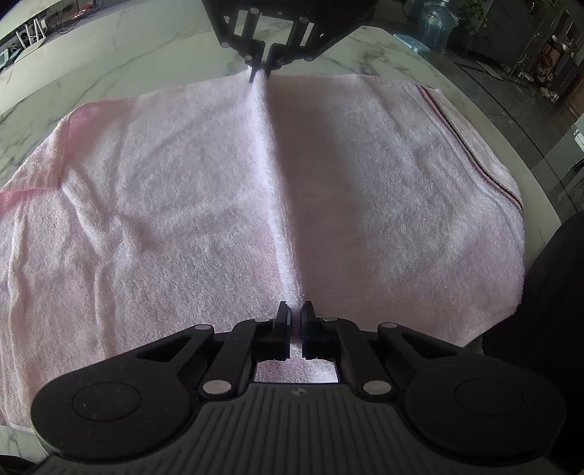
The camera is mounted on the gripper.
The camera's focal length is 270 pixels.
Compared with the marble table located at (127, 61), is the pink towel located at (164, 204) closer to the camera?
Yes

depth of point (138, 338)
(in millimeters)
Roughly 155 mm

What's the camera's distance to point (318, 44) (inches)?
Roughly 7.3 in

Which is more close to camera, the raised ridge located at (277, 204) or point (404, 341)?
Point (404, 341)

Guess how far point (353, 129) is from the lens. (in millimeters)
Roughly 270 mm

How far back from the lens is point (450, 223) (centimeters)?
Roughly 23.5 cm

